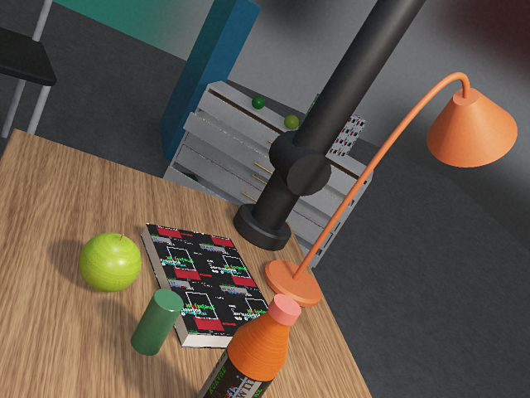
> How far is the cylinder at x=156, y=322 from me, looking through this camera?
61.0 centimetres
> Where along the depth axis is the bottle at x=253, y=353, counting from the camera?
51.0 centimetres
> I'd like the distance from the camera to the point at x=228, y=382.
52.6 centimetres
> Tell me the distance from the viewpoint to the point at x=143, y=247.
82.0 centimetres
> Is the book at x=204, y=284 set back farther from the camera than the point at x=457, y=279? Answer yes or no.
No
